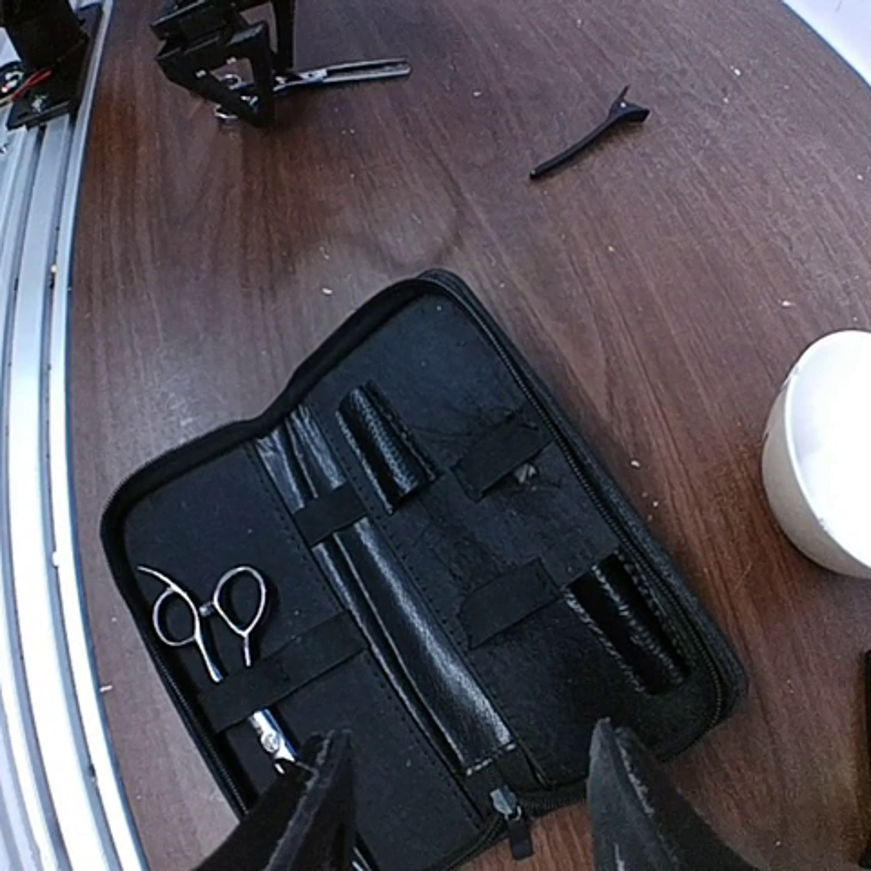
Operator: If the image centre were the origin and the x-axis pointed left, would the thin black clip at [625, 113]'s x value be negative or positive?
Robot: Negative
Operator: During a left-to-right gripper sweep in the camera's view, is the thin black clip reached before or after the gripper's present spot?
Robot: After
